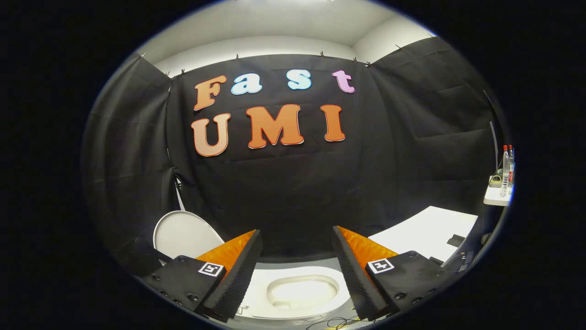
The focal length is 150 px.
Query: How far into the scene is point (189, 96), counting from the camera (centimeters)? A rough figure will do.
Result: Roughly 96 centimeters from the viewpoint.
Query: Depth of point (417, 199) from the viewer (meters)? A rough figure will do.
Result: Point (417, 199) sits about 0.94 meters away.
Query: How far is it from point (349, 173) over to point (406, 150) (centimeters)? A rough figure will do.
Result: The distance is about 57 centimeters.
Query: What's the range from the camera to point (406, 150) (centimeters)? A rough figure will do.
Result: Somewhere near 102 centimeters.
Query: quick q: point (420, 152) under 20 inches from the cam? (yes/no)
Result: no
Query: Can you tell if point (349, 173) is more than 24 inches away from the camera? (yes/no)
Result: yes
